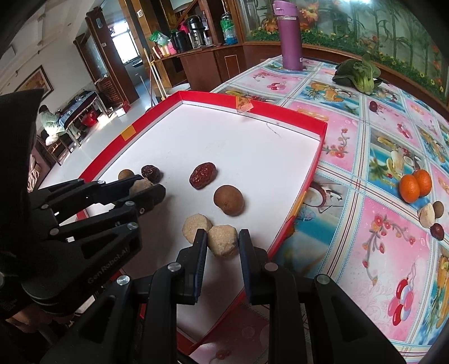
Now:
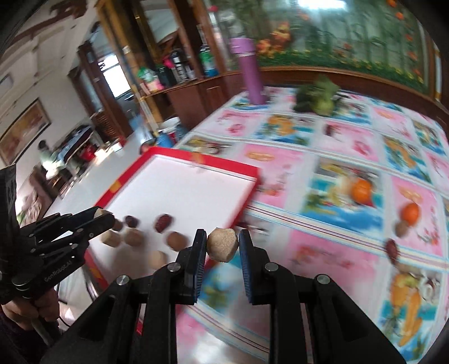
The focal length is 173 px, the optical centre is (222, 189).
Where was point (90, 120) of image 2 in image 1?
[94, 85]
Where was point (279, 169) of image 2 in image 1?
[338, 132]
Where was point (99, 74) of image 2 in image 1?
[107, 39]
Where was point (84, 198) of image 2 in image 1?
[82, 163]
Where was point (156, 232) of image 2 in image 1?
[194, 188]
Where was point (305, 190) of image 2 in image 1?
[368, 158]
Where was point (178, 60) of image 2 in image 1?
[195, 26]
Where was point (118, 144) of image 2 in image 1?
[121, 110]
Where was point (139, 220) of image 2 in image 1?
[165, 173]
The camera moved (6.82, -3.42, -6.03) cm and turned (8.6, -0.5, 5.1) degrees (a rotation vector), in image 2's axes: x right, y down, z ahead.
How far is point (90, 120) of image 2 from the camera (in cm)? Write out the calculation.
Same point in image 1: (94, 85)
Lens distortion: too large to triangulate
Estimated depth: about 342.6 cm
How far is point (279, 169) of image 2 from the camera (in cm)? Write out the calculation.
Same point in image 1: (338, 132)
Lens distortion: too large to triangulate
Estimated depth: about 26.6 cm
